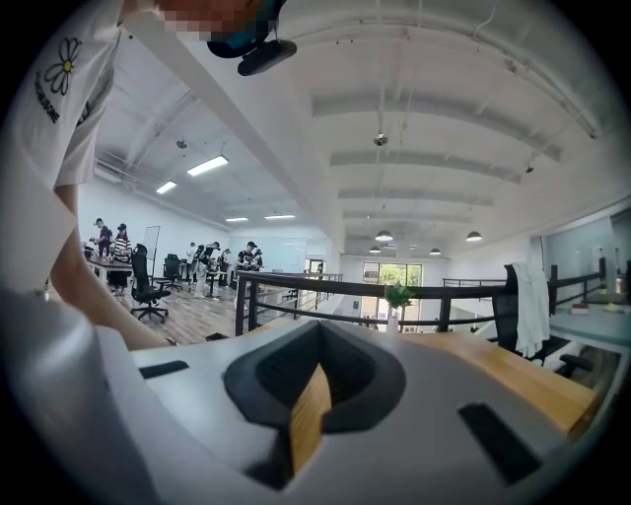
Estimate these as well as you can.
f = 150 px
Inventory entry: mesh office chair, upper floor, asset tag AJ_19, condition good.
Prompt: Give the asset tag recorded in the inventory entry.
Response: AJ_19

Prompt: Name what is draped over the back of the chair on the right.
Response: A white cloth or garment

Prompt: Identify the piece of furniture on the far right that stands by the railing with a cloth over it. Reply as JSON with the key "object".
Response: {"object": "chair"}

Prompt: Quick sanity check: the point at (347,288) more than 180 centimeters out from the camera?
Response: No.

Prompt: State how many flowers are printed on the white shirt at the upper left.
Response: One flower

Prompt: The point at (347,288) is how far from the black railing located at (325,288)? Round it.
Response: 14 centimeters.

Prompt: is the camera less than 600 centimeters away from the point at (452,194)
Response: Yes.

